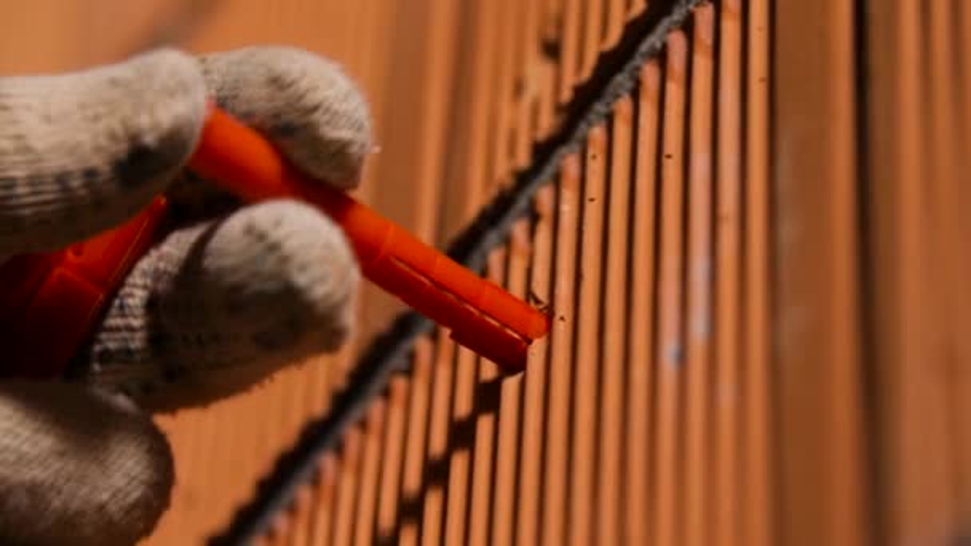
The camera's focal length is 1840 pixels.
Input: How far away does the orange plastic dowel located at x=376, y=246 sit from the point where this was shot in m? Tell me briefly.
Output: 0.269 m or so.
